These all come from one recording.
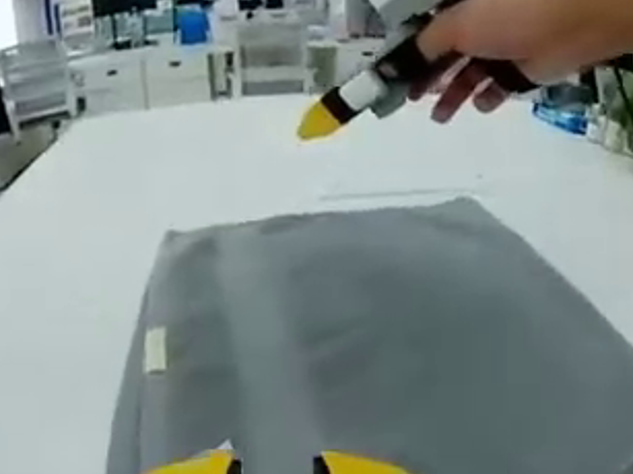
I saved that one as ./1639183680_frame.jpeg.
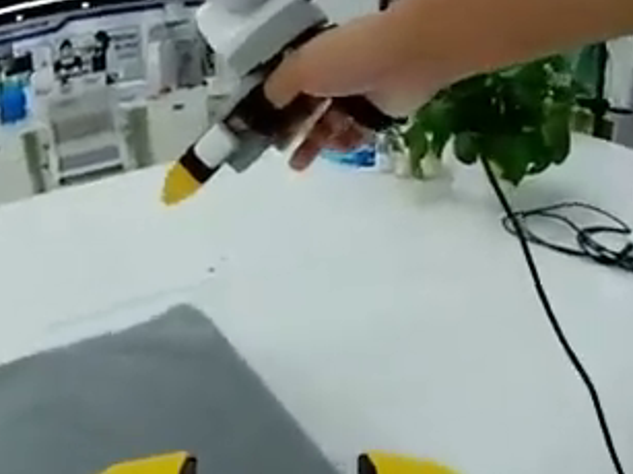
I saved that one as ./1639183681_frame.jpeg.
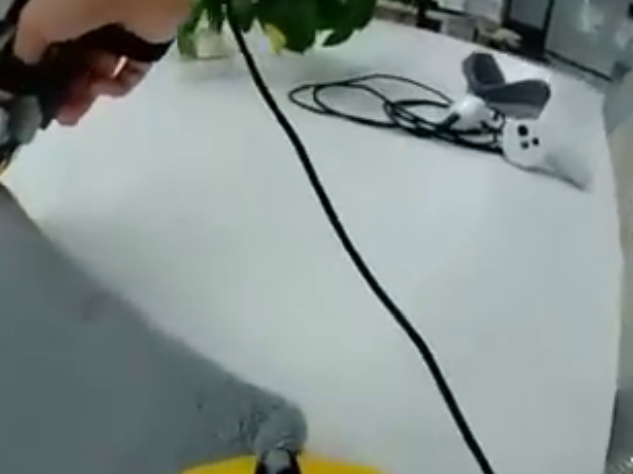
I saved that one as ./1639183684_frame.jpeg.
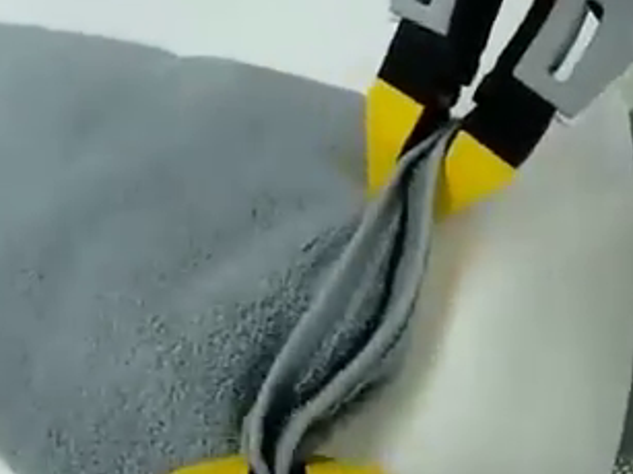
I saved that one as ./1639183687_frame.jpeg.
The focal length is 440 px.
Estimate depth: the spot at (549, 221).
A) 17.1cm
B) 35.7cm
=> A
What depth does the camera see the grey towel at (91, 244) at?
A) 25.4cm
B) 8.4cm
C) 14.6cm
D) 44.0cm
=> C
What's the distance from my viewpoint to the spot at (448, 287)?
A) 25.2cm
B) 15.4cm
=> B
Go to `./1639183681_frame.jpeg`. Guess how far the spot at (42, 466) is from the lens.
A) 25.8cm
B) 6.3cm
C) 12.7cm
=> A
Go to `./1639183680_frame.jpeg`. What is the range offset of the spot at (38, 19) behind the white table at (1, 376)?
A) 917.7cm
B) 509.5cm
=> B
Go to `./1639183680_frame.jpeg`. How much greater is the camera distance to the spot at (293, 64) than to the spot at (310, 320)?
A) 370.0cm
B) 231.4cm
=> B
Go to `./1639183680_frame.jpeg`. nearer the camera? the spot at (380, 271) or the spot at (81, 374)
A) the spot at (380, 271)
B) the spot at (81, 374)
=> B
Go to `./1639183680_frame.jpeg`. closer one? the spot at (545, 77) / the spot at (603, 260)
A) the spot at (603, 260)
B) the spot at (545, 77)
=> B
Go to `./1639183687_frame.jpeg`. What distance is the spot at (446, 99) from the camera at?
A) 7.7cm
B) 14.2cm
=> B
